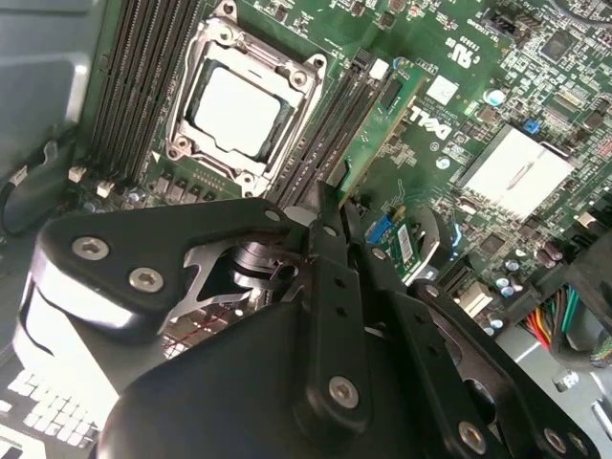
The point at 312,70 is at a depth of 210 mm.
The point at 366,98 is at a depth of 213 mm.
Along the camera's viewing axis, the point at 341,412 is 61 mm out.
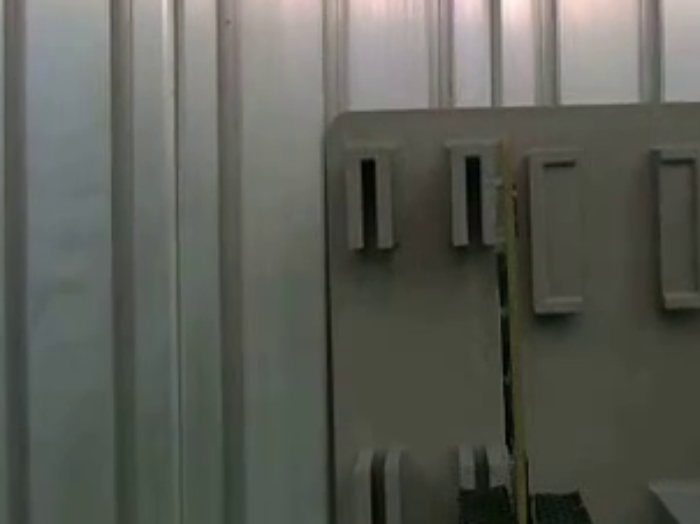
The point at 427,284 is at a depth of 340 mm.
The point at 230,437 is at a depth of 356 mm.
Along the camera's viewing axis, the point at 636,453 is 337 mm out.
